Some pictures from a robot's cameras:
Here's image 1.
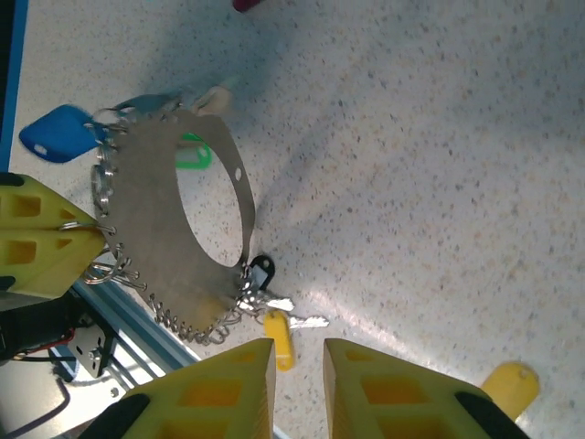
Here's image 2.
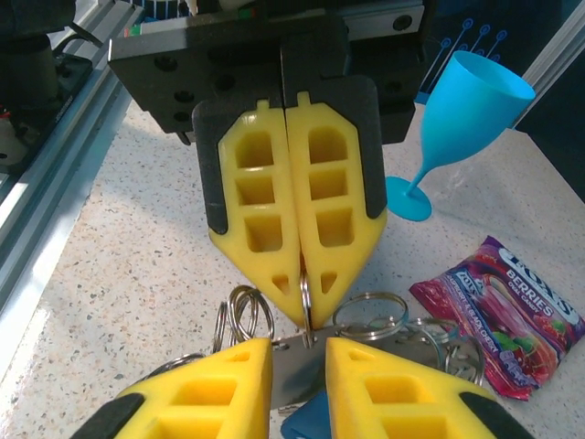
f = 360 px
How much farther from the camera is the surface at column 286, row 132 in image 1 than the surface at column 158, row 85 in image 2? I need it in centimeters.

15.7

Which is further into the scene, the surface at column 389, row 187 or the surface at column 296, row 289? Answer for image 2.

surface at column 389, row 187

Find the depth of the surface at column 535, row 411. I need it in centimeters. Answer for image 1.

19.3

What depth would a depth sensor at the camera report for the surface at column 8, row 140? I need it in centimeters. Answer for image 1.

55.4

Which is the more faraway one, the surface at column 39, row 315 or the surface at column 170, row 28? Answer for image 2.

surface at column 39, row 315

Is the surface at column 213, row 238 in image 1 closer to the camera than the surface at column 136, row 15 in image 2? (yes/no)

yes

